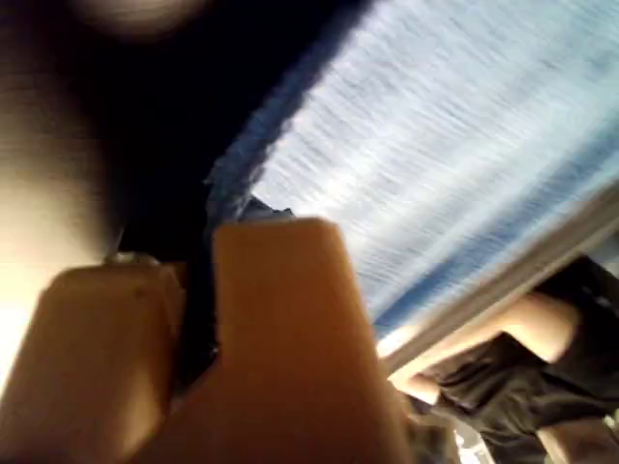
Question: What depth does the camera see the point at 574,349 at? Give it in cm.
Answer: 92.4

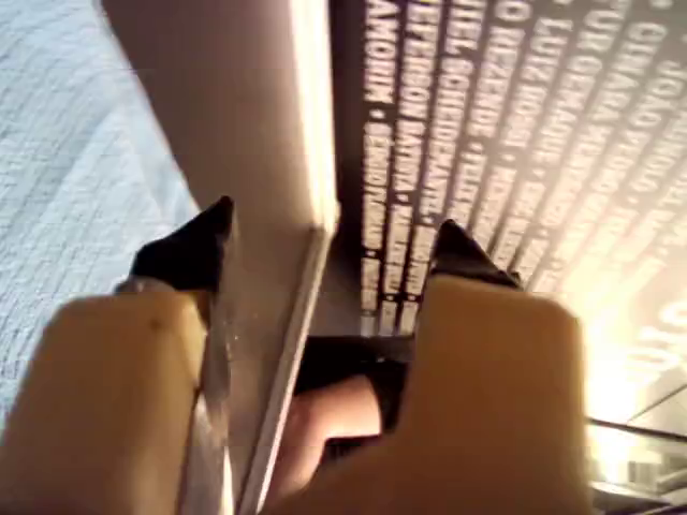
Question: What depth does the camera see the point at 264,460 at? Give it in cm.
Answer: 66.9

